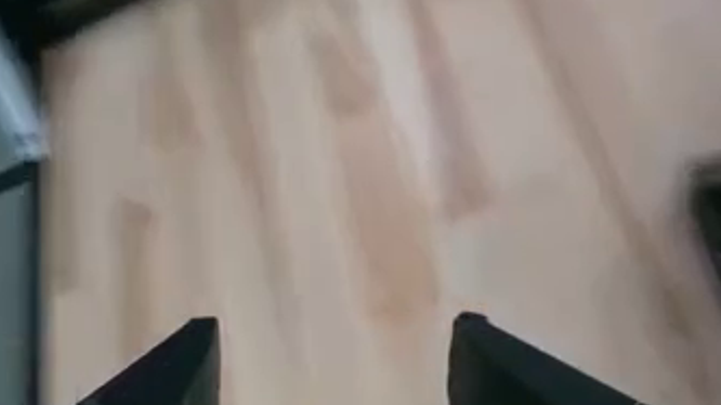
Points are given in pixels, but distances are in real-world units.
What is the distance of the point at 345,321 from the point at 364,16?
220mm

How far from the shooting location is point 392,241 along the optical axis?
0.42 m

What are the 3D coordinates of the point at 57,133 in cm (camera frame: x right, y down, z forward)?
(-25.3, -5.8, 56.5)

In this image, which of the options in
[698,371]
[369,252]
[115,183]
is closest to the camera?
[698,371]

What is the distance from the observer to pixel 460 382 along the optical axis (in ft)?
0.33

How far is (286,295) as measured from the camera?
430 millimetres

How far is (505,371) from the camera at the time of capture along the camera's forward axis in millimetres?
87

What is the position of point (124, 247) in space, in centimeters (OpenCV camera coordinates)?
(-17.0, 3.3, 48.9)

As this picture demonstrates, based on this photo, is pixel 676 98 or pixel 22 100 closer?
pixel 676 98

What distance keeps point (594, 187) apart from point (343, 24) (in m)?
0.21

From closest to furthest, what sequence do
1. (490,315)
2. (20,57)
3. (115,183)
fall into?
1. (490,315)
2. (115,183)
3. (20,57)

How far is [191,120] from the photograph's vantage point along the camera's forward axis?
1.702 ft

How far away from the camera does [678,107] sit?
0.40 metres

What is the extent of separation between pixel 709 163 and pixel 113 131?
408mm

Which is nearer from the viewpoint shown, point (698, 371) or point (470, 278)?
point (698, 371)

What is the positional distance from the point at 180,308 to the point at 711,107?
0.33 m

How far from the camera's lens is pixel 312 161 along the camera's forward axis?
1.528 ft

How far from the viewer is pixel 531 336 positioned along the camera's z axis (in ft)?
1.23

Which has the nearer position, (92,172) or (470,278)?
(470,278)

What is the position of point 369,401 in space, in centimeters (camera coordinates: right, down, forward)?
(0.4, 11.0, 38.6)

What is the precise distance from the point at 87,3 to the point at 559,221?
1.430 ft

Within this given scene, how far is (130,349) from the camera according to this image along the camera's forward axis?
45.1 centimetres

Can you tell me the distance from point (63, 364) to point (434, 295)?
0.26 metres
